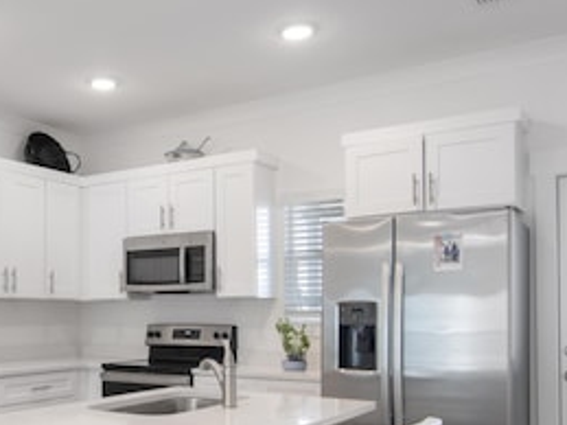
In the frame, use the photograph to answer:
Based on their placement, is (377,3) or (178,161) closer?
(377,3)

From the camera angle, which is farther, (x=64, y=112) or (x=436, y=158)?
(x=64, y=112)

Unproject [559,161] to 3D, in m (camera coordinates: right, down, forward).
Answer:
(1.40, -0.24, 4.21)

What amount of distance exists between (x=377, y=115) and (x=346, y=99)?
221mm

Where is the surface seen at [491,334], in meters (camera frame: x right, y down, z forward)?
(0.95, 0.59, 3.60)

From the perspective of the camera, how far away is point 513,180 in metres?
3.90

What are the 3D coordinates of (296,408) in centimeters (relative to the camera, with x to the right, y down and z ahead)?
(5, 73, 263)

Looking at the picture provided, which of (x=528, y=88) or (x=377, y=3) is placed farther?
(x=528, y=88)

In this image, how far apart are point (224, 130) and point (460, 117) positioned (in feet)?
5.61

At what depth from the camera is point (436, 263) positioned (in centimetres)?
376

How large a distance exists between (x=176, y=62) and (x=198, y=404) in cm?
212

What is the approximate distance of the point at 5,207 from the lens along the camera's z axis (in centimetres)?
444

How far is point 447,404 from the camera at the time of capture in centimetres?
362

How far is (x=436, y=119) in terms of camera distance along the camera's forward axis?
4.34 meters

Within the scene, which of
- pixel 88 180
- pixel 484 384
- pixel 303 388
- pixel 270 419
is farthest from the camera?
pixel 88 180

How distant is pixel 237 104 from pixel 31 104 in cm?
141

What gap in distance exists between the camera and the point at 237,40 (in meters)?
3.91

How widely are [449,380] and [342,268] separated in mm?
780

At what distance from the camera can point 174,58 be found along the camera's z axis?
4078 millimetres

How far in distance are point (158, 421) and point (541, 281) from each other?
268cm

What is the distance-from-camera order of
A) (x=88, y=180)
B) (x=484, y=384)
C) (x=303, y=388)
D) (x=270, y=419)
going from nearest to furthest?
(x=270, y=419) → (x=484, y=384) → (x=303, y=388) → (x=88, y=180)

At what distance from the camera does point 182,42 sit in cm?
387

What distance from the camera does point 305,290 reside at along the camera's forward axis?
477 centimetres
